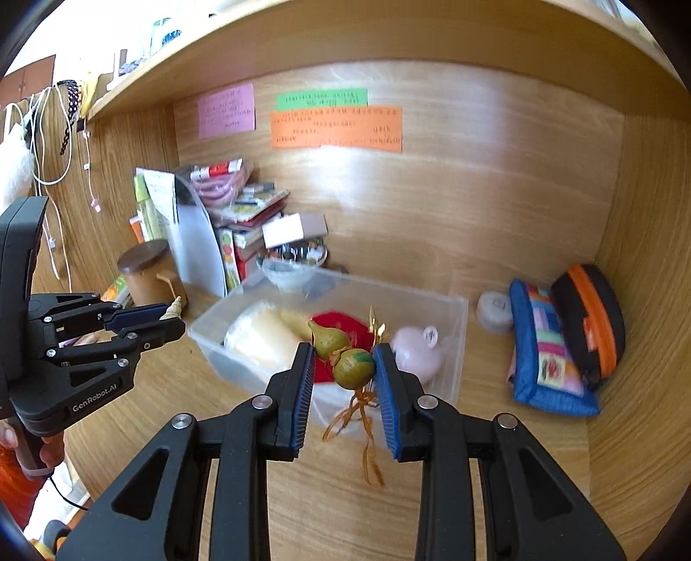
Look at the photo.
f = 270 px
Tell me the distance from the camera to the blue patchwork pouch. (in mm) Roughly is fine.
Approximately 216 mm.
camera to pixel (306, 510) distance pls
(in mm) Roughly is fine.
It's 162 mm away.
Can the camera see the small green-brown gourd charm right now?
Yes
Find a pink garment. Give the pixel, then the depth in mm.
No pink garment in view, so I can't say.
